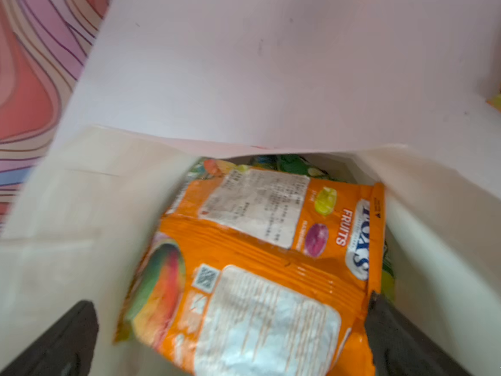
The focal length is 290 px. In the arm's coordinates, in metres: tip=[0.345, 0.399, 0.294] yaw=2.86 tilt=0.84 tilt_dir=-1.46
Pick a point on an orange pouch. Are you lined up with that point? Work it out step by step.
Orange pouch: at (256, 280)
Going straight down, the gripper lands at: (269, 288)
Offset right in the picture ≈ -0.007 m
Offset up in the picture ≈ 0.004 m
Picture right, in the arm's axes = (cos(yaw), sin(yaw)) = (cos(2.86), sin(2.86)) = (-0.961, 0.278)
Picture up, in the arm's axes = (-sin(yaw), cos(yaw)) = (-0.278, -0.961)
Move = offset right · picture right + offset up · picture up = -0.007 · (-0.961, 0.278) + 0.004 · (-0.278, -0.961) = (0.006, -0.006) m
Goal = tip + move = (0.345, 0.399) + (0.006, -0.006) = (0.351, 0.393) m
Distance to move = √(0.006² + (-0.006)²) = 0.008 m
Lined up (within 0.02 m)? 0.008 < 0.02, so yes
